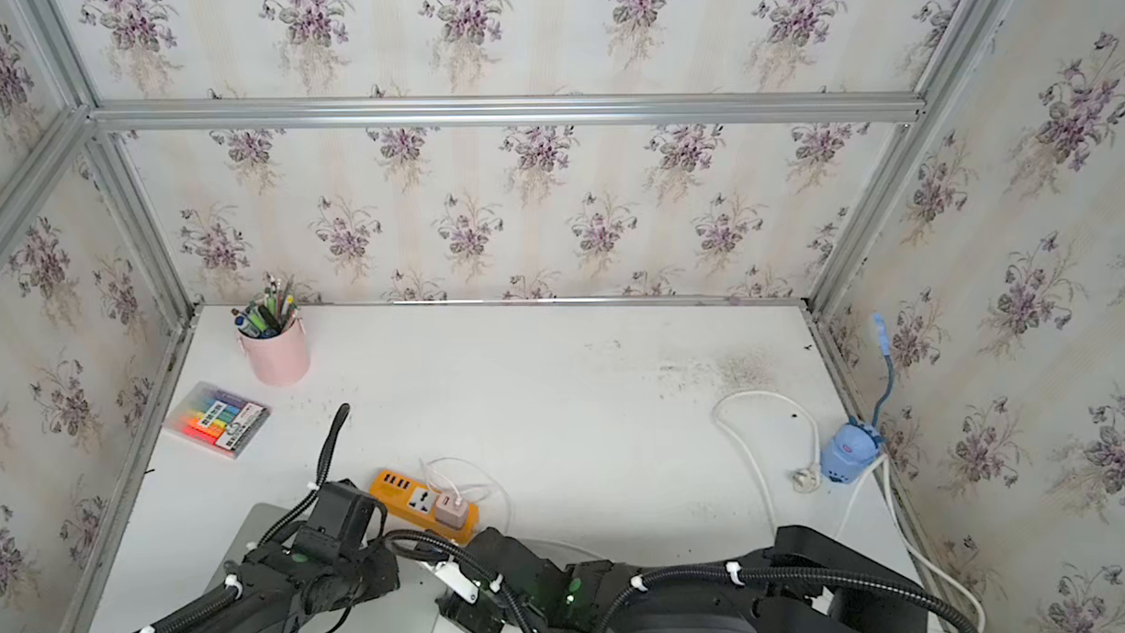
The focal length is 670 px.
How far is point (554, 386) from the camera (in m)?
1.104
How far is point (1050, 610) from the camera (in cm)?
79.3
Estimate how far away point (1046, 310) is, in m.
0.803
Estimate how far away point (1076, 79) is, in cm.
75.9
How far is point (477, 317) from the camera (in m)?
1.221
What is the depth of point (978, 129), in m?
0.901
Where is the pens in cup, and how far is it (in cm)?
(265, 320), 102.2 cm
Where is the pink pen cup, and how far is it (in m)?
(284, 360), 1.062 m
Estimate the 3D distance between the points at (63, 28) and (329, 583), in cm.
78.4
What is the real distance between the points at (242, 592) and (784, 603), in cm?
42.1
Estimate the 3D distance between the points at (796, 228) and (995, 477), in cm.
49.2
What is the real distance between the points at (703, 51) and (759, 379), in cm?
51.6
